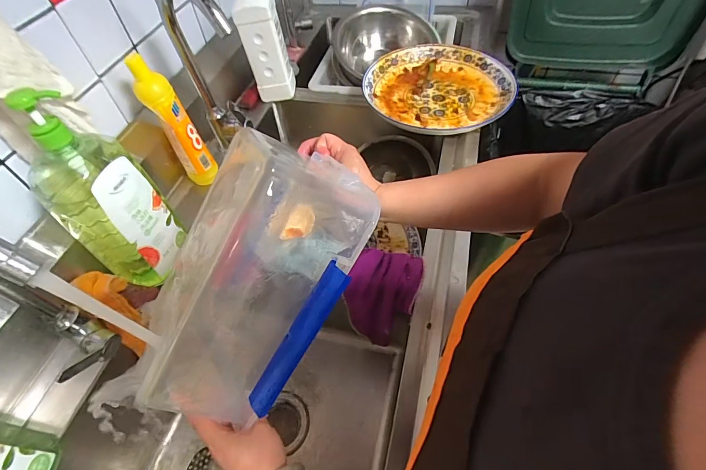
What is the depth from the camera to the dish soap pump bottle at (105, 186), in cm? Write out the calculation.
Edge pixels: (7, 95), (172, 268)
Actual size across the line of sight ≈ 32.4 cm
Apparent size = √((172 − 7)² + (268 − 95)²) = 239 px
Focal length ≈ 360 px
Depth = focal length × actual size / apparent size = 360 × 32.4 / 239 = 48.8 cm
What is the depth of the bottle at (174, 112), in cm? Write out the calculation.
Edge pixels: (129, 54), (212, 183)
Actual size across the line of sight ≈ 26.5 cm
Apparent size = √((212 − 129)² + (183 − 54)²) = 153 px
Depth = focal length × actual size / apparent size = 360 × 26.5 / 153 = 62.4 cm
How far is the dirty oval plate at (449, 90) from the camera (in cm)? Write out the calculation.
Edge pixels: (362, 90), (518, 90)
Actual size across the line of sight ≈ 32.9 cm
Apparent size = 518 − 362 = 156 px
Depth = focal length × actual size / apparent size = 360 × 32.9 / 156 = 75.9 cm
